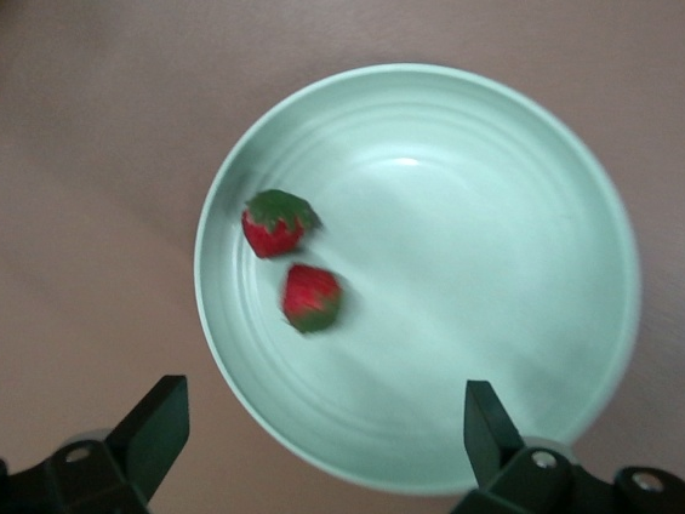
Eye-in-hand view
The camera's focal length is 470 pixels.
[INFO] the red strawberry at pixel (310, 292) width (real): 2.8 centimetres
[INFO] distance camera to the pale mint-green plate: 22.4 centimetres
[INFO] the red strawberry at pixel (310, 292) range from camera: 22.3 centimetres
